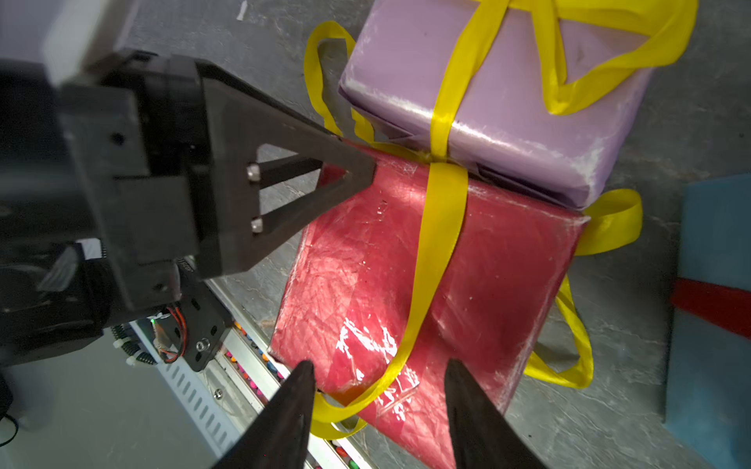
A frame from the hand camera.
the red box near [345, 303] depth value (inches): 6
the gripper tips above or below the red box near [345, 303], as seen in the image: below
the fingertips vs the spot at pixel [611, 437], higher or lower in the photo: higher
